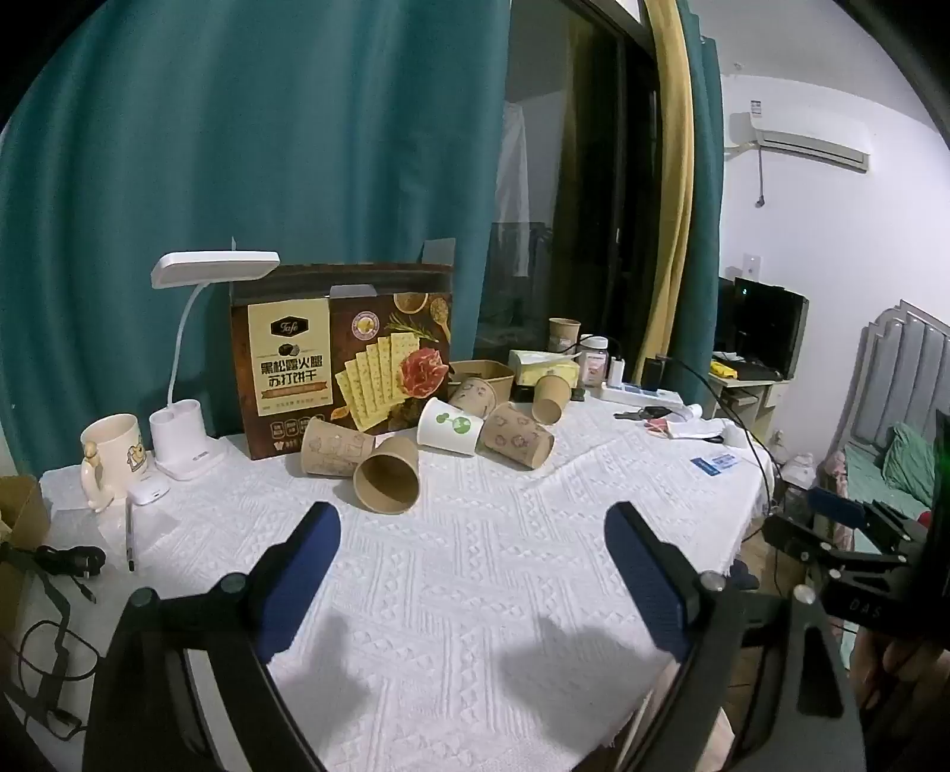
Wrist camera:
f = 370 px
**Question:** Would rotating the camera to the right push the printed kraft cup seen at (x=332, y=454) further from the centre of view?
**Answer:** Yes.

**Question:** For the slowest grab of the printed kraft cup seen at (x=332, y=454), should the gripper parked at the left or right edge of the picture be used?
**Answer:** Right.

